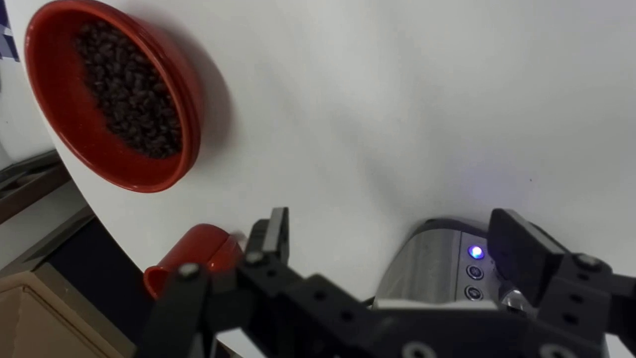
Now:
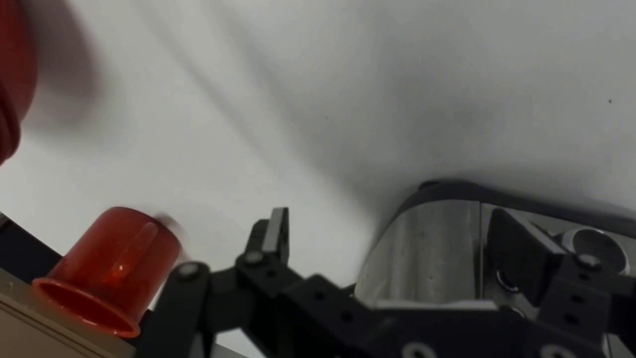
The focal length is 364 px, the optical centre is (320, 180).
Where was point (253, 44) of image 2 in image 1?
[335, 129]
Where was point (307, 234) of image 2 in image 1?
[345, 252]
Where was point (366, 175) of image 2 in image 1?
[392, 211]
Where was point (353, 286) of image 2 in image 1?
[373, 297]
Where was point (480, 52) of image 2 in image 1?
[461, 146]
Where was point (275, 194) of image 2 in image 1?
[328, 221]
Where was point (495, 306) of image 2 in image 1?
on the gripper
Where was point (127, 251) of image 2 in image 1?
[214, 255]
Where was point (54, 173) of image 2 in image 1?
[166, 195]
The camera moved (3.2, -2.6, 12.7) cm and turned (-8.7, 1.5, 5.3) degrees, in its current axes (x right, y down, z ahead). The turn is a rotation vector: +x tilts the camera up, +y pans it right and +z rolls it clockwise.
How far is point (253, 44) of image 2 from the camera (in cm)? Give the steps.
Match in image 1: (335, 129)
Lens distortion: small
Without the rotation = (335, 129) rotated by (8.7, -1.5, -5.3) degrees = (318, 70)
Disparity in x = 318 − 253 = 65 px
Pixels from centre = 318 − 320 = -2 px
Depth = (focal length × move right − pixels from centre × move ahead) ÷ disparity = (364 × 3.2 − (-2) × 12.7) ÷ 65 = (1164.8 − (-25.4)) ÷ 65 = 1190.2 ÷ 65 = 18.3 cm
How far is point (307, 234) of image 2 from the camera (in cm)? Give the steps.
Match in image 1: (345, 252)
Lens distortion: small
Without the rotation = (345, 252) rotated by (8.7, -1.5, -5.3) degrees = (339, 194)
Disparity in y = 194 − 234 = -40 px
Pixels from centre = 194 − 180 = 14 px
Depth = (focal length × move down − pixels from centre × move ahead) ÷ disparity = (364 × (-2.6) − 14 × 12.7) ÷ (-40) = (-946.4 − 177.8) ÷ (-40) = -1124.2 ÷ (-40) = 28.1 cm
